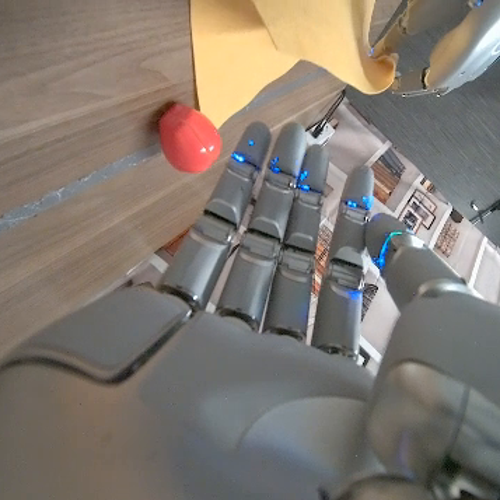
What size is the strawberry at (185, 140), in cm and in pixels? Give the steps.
Physical size ≈ 5.6 cm
Opposite edges: (166, 159), (208, 118)
Apparent size = √((208 − 166)² + (159 − 118)²) = 59 px
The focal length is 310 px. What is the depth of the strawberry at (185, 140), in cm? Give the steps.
Depth = focal length × physical size ÷ apparent size = 310 × 5.6 ÷ 59 = 29.4 cm
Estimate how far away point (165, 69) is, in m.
0.272
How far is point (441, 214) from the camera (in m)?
1.023
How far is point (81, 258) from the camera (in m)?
0.387
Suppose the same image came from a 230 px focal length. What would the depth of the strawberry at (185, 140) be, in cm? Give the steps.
Depth = focal length × physical size ÷ apparent size = 230 × 5.6 ÷ 59 = 21.8 cm
